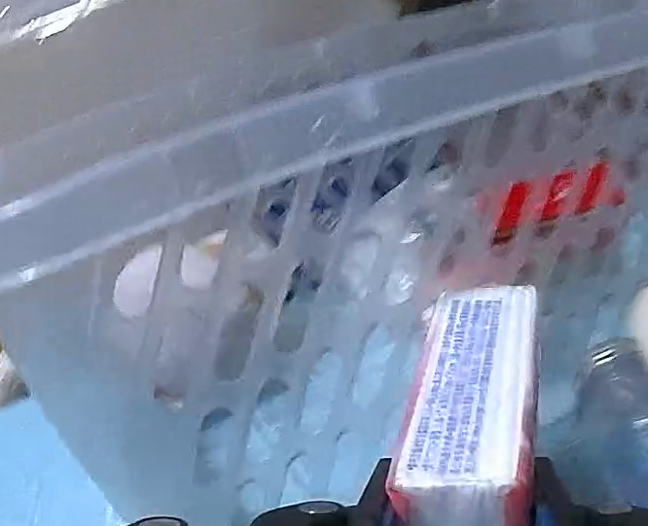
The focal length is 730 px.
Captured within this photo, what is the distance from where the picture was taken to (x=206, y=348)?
16.9 centimetres

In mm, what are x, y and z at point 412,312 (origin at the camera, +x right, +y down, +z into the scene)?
(23, 13, 190)

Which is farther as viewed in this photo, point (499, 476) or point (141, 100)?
point (141, 100)

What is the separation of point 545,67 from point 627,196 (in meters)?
0.064

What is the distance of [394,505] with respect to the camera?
117mm

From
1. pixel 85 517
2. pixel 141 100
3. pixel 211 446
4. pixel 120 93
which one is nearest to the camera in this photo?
pixel 211 446

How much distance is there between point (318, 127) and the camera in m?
0.153

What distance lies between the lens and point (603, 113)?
0.636 feet

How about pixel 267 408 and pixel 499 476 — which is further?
pixel 267 408

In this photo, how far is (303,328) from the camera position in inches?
7.01

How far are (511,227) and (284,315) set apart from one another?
0.068 metres

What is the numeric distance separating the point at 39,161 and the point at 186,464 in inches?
6.70

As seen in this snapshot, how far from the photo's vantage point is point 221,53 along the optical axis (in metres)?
0.943

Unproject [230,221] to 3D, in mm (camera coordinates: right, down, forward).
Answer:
(-21, -9, 159)

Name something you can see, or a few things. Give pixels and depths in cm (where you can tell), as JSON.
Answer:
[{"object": "blue desk", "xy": [5, 487], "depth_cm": 28.6}, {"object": "red-and-white box", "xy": [467, 448], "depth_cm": 12.1}, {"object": "clear basket", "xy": [306, 205]}, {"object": "plastic bottle", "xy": [647, 448]}]

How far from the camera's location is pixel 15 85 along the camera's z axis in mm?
915

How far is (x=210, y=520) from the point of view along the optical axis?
7.37 inches

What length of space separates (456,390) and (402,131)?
0.059 m
